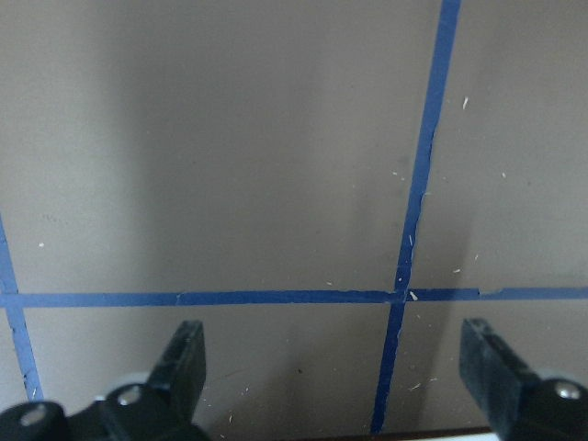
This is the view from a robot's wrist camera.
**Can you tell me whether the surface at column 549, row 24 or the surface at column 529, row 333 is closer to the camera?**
The surface at column 549, row 24

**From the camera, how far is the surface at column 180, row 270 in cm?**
25.9 centimeters

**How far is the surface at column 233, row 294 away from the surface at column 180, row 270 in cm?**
3.6 centimeters

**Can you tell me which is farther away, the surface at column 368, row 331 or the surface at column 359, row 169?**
The surface at column 368, row 331

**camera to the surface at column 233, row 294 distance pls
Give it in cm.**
26.9 centimeters

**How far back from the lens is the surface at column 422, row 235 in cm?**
26.6 centimeters

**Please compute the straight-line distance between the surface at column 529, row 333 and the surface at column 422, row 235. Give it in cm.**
12.0 centimeters

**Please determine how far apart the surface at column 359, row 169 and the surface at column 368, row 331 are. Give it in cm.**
11.4 centimeters

